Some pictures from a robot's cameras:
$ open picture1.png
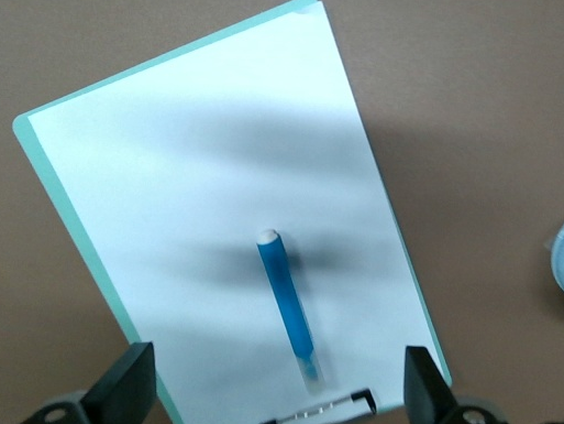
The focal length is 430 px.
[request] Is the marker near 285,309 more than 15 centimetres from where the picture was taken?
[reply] Yes.
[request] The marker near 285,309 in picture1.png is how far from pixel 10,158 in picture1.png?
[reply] 22.0 centimetres.
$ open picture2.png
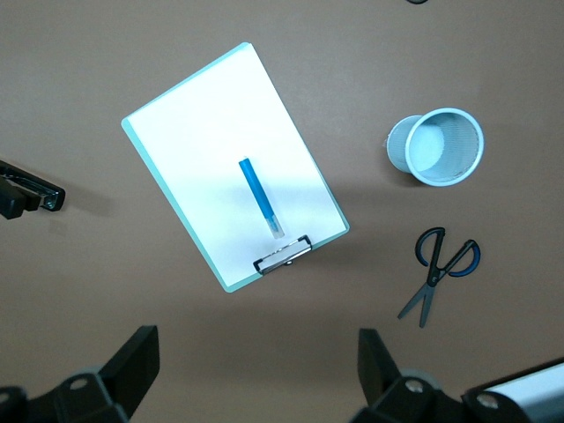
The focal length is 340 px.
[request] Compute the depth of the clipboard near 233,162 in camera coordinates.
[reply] 50.4 centimetres.
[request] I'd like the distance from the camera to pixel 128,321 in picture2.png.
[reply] 56.8 centimetres.
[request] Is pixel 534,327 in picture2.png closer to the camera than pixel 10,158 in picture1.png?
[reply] No.
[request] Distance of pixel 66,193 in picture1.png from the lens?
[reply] 30.9 centimetres.
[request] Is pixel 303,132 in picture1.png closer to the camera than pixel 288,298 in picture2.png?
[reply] Yes.
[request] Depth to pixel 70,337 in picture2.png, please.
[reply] 58.0 centimetres.
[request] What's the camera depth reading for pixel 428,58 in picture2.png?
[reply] 46.3 centimetres.
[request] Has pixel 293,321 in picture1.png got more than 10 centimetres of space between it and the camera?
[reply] Yes.
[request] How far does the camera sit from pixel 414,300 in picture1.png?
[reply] 31.3 centimetres.
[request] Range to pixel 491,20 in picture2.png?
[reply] 45.0 centimetres.
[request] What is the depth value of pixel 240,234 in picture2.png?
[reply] 52.5 centimetres.
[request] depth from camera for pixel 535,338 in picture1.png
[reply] 31.7 centimetres.
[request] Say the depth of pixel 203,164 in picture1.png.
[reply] 29.7 centimetres.
